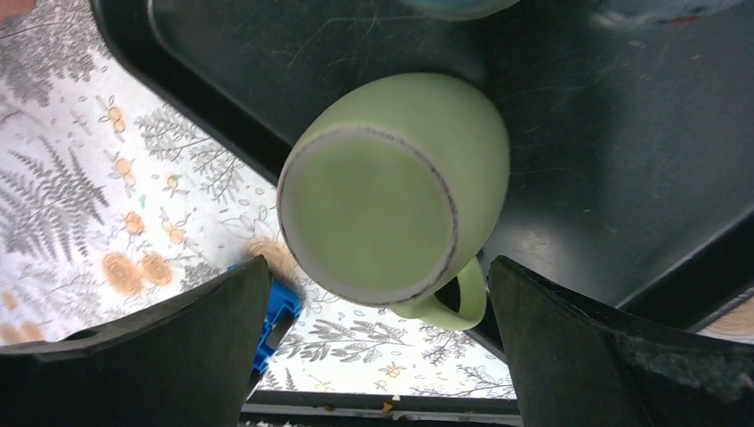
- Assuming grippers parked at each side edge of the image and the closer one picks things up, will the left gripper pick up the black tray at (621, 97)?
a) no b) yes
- a)
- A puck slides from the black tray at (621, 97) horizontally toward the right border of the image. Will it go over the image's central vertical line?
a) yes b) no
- b)
